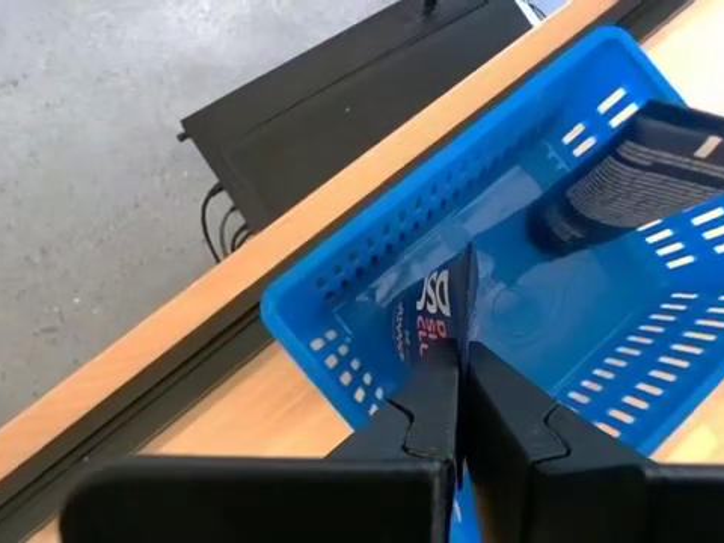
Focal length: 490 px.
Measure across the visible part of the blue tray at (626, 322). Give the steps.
True size ≈ 11.3 cm
Edge pixels: (429, 158), (663, 439)
Size in the image = √((663 − 429)² + (439 − 158)²) = 366 px
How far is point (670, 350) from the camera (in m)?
0.178
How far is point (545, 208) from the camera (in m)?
0.187
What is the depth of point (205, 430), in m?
0.187
